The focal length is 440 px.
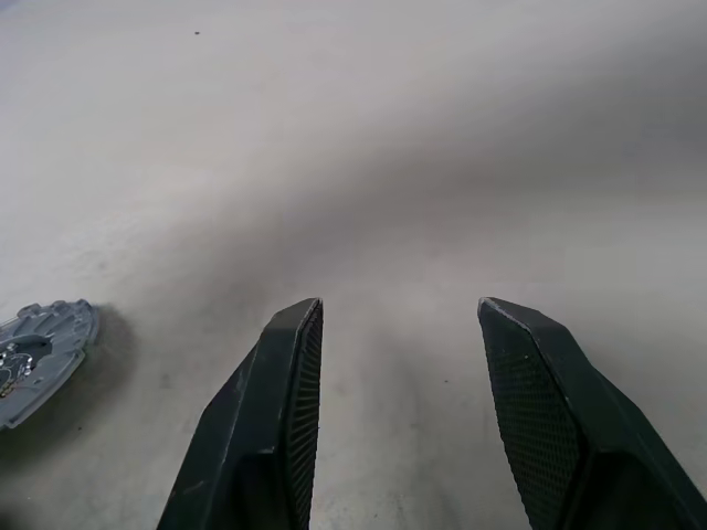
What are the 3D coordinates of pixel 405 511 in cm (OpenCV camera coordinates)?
(1.4, 6.1, 10.8)

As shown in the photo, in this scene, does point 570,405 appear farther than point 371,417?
No

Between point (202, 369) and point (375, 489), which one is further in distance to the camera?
point (202, 369)

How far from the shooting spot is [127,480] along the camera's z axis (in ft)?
0.43

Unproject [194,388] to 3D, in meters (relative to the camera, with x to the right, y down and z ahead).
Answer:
(-0.052, 0.042, 0.147)

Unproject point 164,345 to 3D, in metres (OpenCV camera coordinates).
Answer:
(-0.069, 0.030, 0.162)

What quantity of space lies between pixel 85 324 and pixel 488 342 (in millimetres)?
143

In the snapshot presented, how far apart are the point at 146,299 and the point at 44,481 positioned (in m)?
0.07

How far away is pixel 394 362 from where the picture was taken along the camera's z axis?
5.24 inches

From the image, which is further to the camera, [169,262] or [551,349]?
[169,262]

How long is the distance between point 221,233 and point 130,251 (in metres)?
0.05

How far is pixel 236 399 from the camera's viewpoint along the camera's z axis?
6.5 cm

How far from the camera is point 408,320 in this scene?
0.462 ft

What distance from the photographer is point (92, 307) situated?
6.72 inches

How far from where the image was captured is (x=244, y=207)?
20.3 cm

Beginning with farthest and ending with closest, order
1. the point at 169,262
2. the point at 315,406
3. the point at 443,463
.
the point at 169,262, the point at 443,463, the point at 315,406

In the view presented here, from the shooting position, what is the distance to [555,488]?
0.07 metres

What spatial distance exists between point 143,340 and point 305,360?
0.378 feet

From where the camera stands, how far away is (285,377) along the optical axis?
0.221 ft

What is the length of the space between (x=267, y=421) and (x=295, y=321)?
0.078 feet

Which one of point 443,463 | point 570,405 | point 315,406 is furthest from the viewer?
point 443,463

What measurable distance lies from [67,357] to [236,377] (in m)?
0.11

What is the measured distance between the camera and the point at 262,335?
0.253ft
